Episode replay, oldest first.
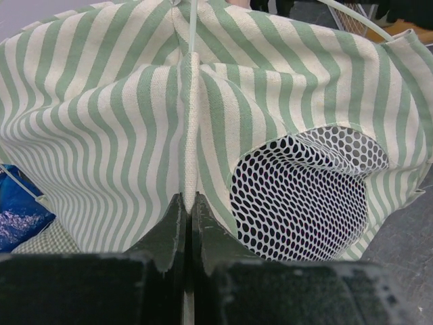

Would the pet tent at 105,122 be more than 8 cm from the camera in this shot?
Yes.
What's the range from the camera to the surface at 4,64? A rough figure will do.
21 cm.
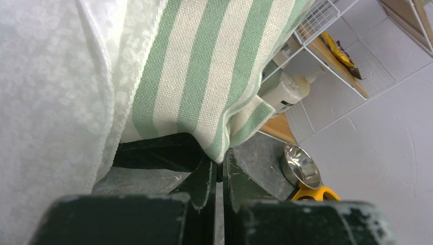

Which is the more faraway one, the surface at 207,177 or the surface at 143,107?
The surface at 143,107.
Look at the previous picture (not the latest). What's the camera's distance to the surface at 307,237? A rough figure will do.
21 cm.
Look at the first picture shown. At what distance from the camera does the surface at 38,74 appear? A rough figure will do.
20 cm.
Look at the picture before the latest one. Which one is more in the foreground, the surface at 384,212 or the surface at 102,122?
The surface at 102,122.
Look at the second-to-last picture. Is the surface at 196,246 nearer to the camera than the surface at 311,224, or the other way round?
The surface at 196,246.
